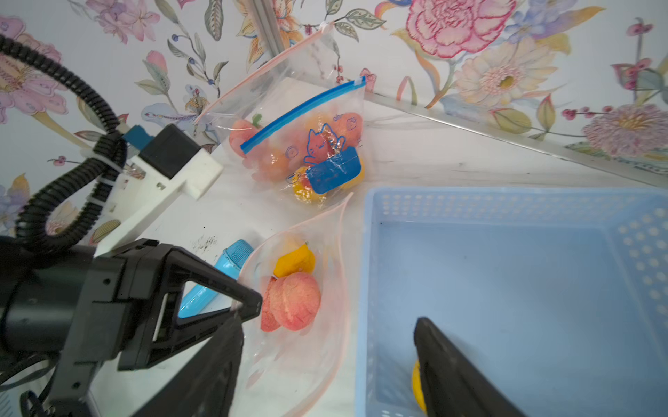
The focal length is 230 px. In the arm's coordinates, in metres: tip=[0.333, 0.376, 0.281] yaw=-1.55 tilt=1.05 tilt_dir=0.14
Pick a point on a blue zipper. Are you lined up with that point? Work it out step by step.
Blue zipper: pixel (321, 99)
Spot straight below the gripper: (362, 351)
Offset right in the image ~ -0.035 m
Offset up in the image ~ 0.317 m
Image right, in the arm's axes = (cos(yaw), sin(yaw)) = (cos(-1.55), sin(-1.55)) = (0.021, -1.000)
Image up, in the arm's axes = (-sin(yaw), cos(yaw)) = (1.000, 0.021)
Move = offset right * image right + offset up * image up = -0.035 * (0.021, -1.000) + 0.317 * (1.000, 0.021) = (0.316, 0.042) m
Target = tip + move = (0.333, 0.376) + (0.316, 0.042) = (0.649, 0.418) m
Length of the move = sqrt(0.316**2 + 0.042**2) = 0.319 m
Lined up (within 0.02 m)? 0.319 >= 0.02, so no
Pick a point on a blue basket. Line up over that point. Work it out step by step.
Blue basket: pixel (534, 271)
Spot straight below the gripper: (362, 351)
Offset right in the image ~ 0.233 m
Offset up in the image ~ 0.088 m
Image right, in the arm's axes = (cos(yaw), sin(yaw)) = (cos(-1.55), sin(-1.55)) = (0.021, -1.000)
Image up, in the arm's axes = (-sin(yaw), cos(yaw)) = (1.000, 0.021)
Move = offset right * image right + offset up * image up = 0.233 * (0.021, -1.000) + 0.088 * (1.000, 0.021) = (0.093, -0.231) m
Target = tip + move = (0.333, 0.376) + (0.093, -0.231) = (0.426, 0.145) m
Length of the move = sqrt(0.093**2 + (-0.231)**2) = 0.249 m
Lined up before the move (within 0.02 m)? 0.249 >= 0.02, so no
